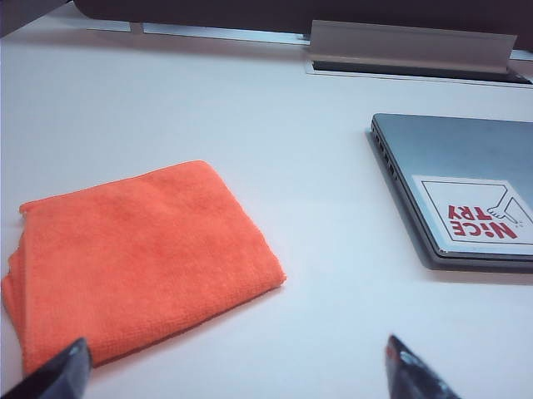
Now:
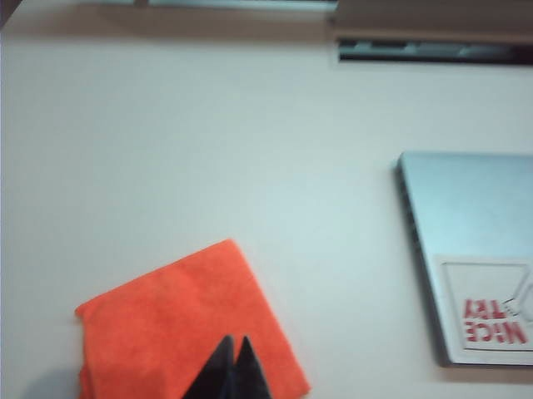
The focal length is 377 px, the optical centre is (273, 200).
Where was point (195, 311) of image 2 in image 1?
[158, 211]
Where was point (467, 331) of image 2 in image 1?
[454, 227]
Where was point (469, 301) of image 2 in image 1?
[452, 207]
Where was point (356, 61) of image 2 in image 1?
[327, 71]
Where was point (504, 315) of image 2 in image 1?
[490, 217]
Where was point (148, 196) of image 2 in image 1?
[120, 140]
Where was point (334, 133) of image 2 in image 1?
[309, 109]
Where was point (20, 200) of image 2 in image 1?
out of view
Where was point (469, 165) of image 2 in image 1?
[438, 122]
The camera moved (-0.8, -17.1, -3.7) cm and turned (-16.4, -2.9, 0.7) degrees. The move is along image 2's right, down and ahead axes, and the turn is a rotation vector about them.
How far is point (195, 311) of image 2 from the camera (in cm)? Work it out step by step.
In image 1: (158, 211)
Lens distortion: small
Corrected for the turn = (158, 211) rotated by (16.4, 2.9, -0.7) degrees = (175, 103)
Disparity in y = 103 - 311 = -208 px
Pixels from centre = 103 - 200 = -97 px
Depth = (focal length × move down - pixels from centre × move ahead) / disparity = (377 × (-17.1) - (-97) × (-3.7)) / (-208) = (-6446.7 - 358.9) / (-208) = -6805.6 / (-208) = 32.7 cm
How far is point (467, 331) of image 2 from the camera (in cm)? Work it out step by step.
In image 1: (454, 227)
Lens distortion: small
Corrected for the turn = (454, 227) rotated by (16.4, 2.9, -0.7) degrees = (482, 115)
Disparity in y = 115 - 331 = -216 px
Pixels from centre = 115 - 200 = -85 px
Depth = (focal length × move down - pixels from centre × move ahead) / disparity = (377 × (-17.1) - (-85) × (-3.7)) / (-216) = (-6446.7 - 314.5) / (-216) = -6761.2 / (-216) = 31.3 cm
